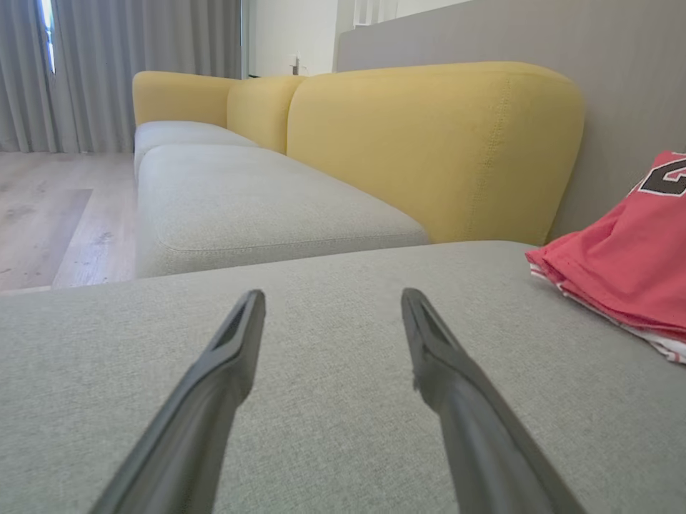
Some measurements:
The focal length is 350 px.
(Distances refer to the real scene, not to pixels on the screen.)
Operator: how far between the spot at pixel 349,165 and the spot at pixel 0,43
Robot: About 308.8 cm.
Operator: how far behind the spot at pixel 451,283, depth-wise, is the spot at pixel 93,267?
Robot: About 70.2 cm.
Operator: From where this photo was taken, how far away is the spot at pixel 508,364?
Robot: About 26.0 cm.
